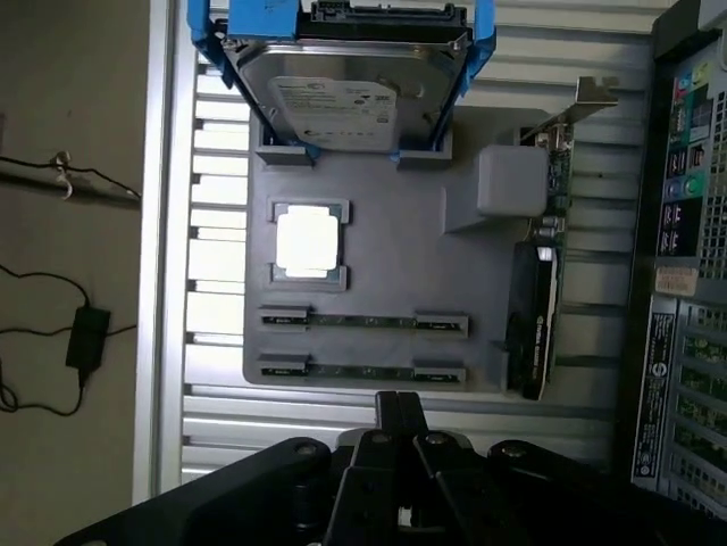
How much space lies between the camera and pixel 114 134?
1191 millimetres

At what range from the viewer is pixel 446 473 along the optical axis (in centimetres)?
9.0

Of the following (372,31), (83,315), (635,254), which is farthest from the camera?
(83,315)

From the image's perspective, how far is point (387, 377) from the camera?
328 mm

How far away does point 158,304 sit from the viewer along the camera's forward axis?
338mm

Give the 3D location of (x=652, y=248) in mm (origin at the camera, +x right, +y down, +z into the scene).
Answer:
(202, -21, 308)

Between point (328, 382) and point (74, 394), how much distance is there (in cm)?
118.9

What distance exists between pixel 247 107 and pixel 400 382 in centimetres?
23.3

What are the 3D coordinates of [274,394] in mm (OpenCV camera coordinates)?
(-67, 88, 339)

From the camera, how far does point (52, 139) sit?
1.201 m

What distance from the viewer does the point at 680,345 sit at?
0.301m

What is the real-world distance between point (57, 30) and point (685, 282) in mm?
1527

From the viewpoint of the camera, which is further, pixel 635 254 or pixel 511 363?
pixel 635 254

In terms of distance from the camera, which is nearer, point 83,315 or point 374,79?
point 374,79

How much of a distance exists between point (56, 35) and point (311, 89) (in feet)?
4.550

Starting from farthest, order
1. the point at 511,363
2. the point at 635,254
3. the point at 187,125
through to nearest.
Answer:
the point at 187,125 > the point at 635,254 > the point at 511,363

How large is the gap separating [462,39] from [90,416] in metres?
1.392

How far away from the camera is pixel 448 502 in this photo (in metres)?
0.081

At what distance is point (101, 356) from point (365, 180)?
1.169 meters

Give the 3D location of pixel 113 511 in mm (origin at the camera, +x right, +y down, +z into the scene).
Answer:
(-695, 648, 1231)

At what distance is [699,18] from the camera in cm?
26.3

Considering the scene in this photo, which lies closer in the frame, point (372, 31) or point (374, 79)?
point (372, 31)

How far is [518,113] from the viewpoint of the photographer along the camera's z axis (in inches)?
12.53
